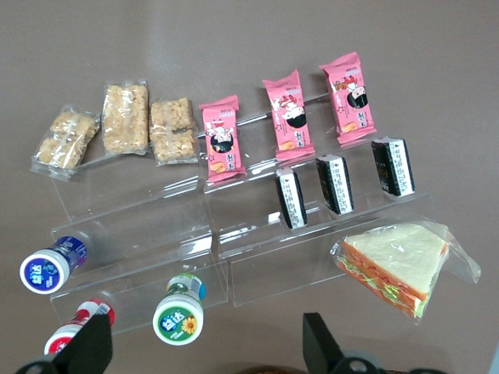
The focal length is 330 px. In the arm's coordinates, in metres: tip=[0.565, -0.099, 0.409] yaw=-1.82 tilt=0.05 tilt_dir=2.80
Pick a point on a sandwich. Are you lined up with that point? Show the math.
Sandwich: at (398, 259)
Going straight down, the gripper lands at: (227, 192)
Offset right in the image ≈ 0.195 m
Offset up in the image ≈ -0.049 m
Image right, in the arm's axes = (cos(yaw), sin(yaw)) = (cos(-1.82), sin(-1.82)) = (-0.247, -0.969)
Image up, in the arm's axes = (-sin(yaw), cos(yaw)) = (0.969, -0.247)
Move = offset right × image right + offset up × image up = 0.195 × (-0.247, -0.969) + (-0.049) × (0.969, -0.247) = (-0.096, -0.177) m
Goal = tip + move = (0.565, -0.099) + (-0.096, -0.177) = (0.469, -0.276) m
Distance to move = √((-0.096)² + (-0.177)²) = 0.201 m
Lined up (within 0.02 m)? 0.201 ≥ 0.02, so no
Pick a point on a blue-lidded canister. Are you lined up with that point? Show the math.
Blue-lidded canister: at (46, 269)
Going straight down, the gripper lands at: (227, 192)
Offset right in the image ≈ -0.227 m
Offset up in the image ≈ -0.070 m
Image right, in the arm's axes = (cos(yaw), sin(yaw)) = (cos(-1.82), sin(-1.82)) = (-0.247, -0.969)
Image up, in the arm's axes = (-sin(yaw), cos(yaw)) = (0.969, -0.247)
Move = offset right × image right + offset up × image up = -0.227 × (-0.247, -0.969) + (-0.070) × (0.969, -0.247) = (-0.012, 0.237) m
Goal = tip + move = (0.565, -0.099) + (-0.012, 0.237) = (0.553, 0.138) m
Distance to move = √((-0.012)² + 0.237²) = 0.237 m
Lined up (within 0.02 m)? 0.237 ≥ 0.02, so no
